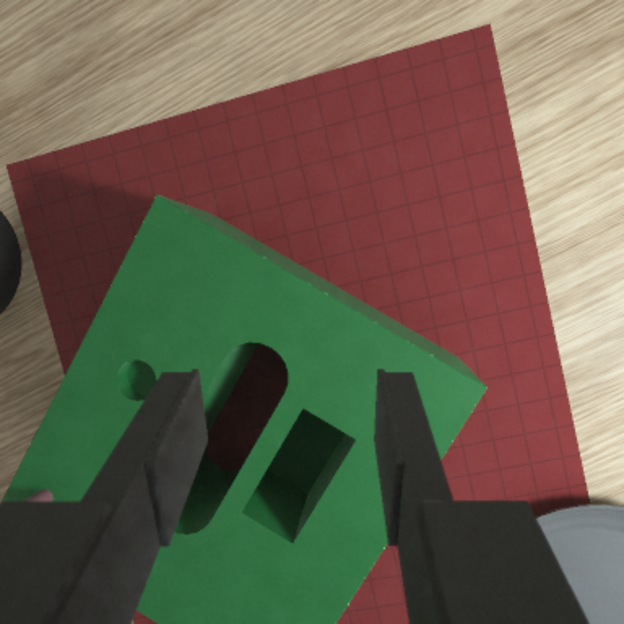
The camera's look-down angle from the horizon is 81°.
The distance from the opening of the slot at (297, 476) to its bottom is 0.050 m.
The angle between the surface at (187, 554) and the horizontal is 0°.
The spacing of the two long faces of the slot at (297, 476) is 0.028 m.
